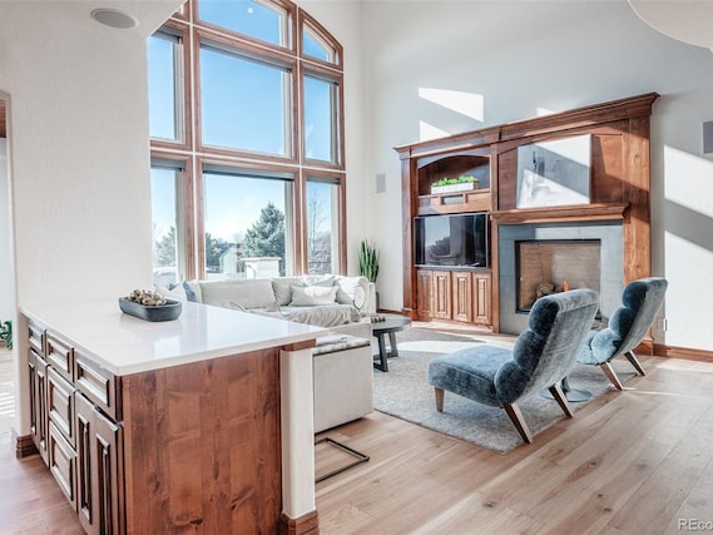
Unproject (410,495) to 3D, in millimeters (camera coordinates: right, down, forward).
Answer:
(259, 1094, 2265)

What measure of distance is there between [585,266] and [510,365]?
3.38 meters

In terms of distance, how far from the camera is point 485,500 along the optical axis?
221cm

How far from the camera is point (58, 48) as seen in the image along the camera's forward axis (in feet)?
9.03

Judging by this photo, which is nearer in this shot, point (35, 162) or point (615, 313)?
point (35, 162)

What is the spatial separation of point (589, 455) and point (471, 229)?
4.17 meters

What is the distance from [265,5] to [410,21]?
217 cm

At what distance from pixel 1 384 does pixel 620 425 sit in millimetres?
4952

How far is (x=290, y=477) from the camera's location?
1.85m

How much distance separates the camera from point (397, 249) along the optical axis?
752 cm

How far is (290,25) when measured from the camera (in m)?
7.11

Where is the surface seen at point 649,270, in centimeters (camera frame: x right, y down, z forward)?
(305, 3, 491)

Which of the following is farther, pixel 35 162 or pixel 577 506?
pixel 35 162

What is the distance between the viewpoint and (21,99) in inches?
103

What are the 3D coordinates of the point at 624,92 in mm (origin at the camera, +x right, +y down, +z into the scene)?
(2878, -1882, 5059)

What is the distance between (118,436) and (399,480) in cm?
144

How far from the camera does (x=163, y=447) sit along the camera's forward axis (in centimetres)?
157

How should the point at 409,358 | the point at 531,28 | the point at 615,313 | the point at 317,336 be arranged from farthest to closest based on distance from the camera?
1. the point at 531,28
2. the point at 409,358
3. the point at 615,313
4. the point at 317,336

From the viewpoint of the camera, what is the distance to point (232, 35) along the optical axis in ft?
21.2

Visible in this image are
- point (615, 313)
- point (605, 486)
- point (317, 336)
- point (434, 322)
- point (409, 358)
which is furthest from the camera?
point (434, 322)

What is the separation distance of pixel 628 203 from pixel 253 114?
4.96 meters

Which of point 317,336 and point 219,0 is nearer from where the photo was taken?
point 317,336

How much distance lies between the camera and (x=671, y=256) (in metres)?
4.78
